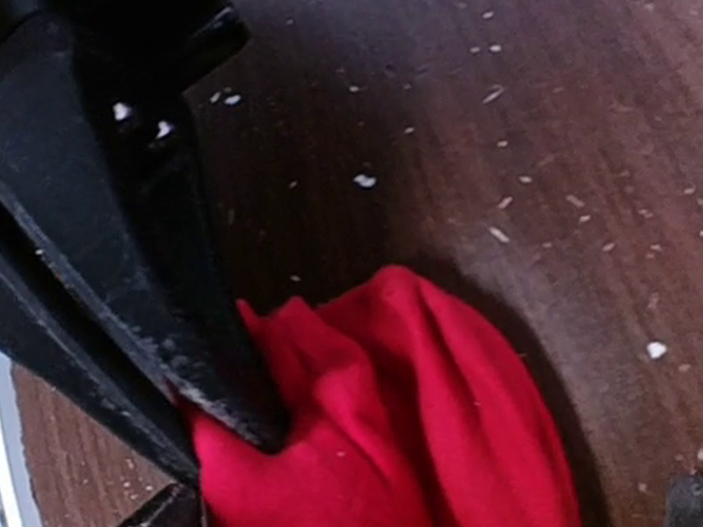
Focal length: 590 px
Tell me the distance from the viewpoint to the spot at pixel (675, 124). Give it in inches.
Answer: 4.0in
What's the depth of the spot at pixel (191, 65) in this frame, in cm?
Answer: 12.0cm
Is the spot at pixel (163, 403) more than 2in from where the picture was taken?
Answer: yep
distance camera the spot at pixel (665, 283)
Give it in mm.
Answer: 100mm
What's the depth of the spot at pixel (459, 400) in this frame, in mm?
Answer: 104mm
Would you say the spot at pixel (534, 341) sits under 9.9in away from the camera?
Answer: yep
